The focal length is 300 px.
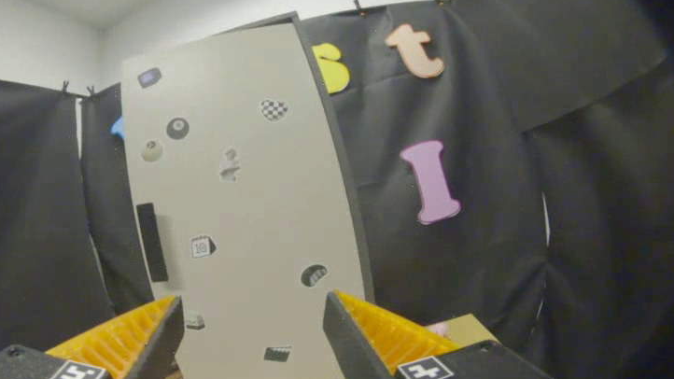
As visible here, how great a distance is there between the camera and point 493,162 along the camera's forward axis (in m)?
0.985

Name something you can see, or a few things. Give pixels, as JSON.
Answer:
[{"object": "dark vertical handle", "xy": [152, 242]}, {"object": "tall pale-grey shoe cabinet", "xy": [248, 214]}]

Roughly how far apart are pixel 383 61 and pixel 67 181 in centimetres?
141.6

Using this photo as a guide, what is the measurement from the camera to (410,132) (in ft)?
3.384

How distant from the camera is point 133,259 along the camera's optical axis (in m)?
0.982

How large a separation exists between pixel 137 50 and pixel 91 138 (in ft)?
2.398

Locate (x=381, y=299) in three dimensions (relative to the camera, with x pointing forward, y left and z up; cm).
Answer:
(100.4, -18.3, -43.9)

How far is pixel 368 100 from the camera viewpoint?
3.436 ft

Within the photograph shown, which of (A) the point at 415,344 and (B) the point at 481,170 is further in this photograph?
(B) the point at 481,170

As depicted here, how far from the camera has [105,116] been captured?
3.363 ft

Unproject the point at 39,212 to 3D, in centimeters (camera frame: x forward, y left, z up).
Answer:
(72.3, 110.8, -12.2)

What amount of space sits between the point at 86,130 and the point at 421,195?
1.466m

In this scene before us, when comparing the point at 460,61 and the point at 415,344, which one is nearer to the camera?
the point at 415,344

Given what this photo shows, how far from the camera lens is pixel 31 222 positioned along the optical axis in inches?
26.75

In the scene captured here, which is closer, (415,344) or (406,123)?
(415,344)

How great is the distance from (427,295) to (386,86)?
863mm

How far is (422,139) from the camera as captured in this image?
3.354 ft

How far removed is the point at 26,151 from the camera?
2.294 ft
